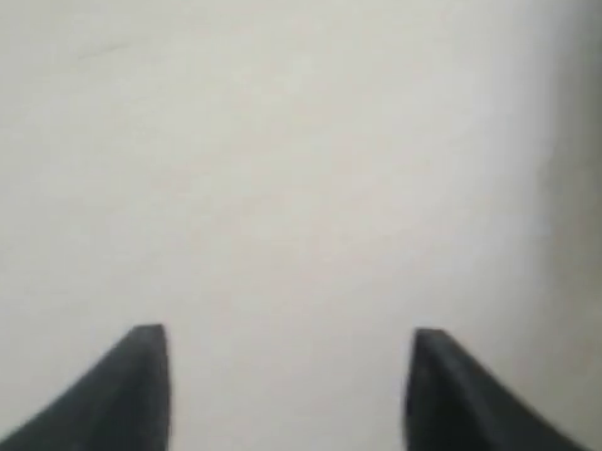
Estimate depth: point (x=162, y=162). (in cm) 34.0 centimeters.
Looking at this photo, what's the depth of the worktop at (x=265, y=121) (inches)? 14.1 inches.
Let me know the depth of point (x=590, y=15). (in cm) 42.4 centimeters.
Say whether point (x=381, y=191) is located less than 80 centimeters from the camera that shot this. Yes.
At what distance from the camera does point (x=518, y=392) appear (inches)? 12.6 inches.
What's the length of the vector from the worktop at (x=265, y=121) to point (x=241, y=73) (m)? 0.035 meters.
